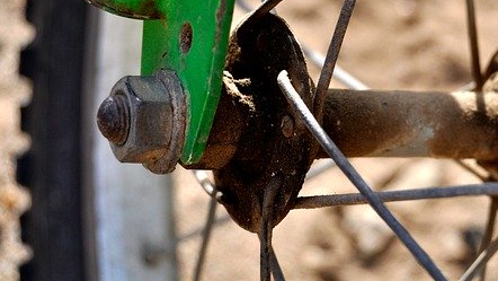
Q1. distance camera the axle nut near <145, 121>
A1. The depth is 0.266 meters.

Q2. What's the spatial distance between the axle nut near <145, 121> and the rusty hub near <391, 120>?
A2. 0.048 meters or so.

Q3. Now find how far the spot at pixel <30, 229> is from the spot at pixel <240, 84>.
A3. Close to 0.131 meters.

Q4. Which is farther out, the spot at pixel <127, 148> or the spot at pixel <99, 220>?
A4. Looks like the spot at pixel <99, 220>.

